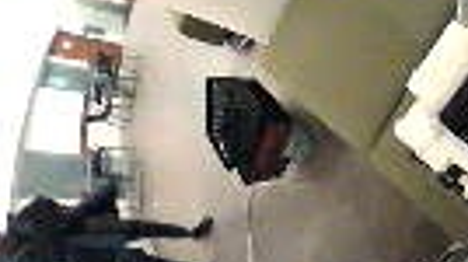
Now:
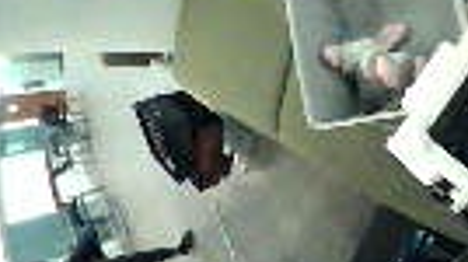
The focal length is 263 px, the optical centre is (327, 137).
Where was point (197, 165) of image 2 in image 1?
[253, 159]
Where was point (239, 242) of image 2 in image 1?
[263, 245]
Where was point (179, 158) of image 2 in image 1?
[238, 146]
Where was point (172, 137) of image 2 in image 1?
[240, 124]
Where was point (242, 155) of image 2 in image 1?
[299, 161]
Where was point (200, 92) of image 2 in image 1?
[283, 88]
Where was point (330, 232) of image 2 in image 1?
out of view
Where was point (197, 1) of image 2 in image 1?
out of view
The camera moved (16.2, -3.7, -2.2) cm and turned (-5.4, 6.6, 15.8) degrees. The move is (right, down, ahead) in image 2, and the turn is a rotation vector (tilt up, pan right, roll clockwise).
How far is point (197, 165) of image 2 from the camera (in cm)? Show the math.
Same point in image 1: (253, 159)
Lens distortion: too large to triangulate
Depth ≈ 110.8 cm
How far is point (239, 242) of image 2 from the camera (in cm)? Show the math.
Same point in image 1: (263, 245)
Lens distortion: too large to triangulate
Depth ≈ 157.6 cm
